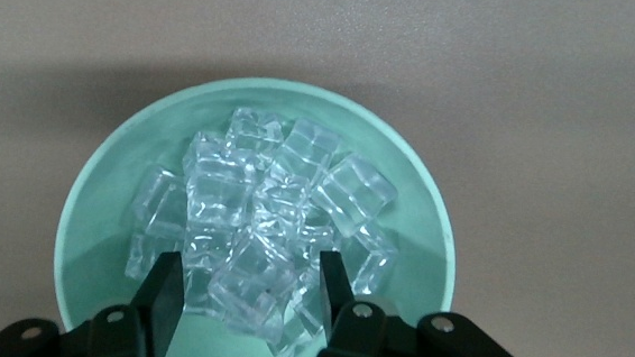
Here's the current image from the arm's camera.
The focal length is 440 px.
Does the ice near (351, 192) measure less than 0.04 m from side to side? Yes
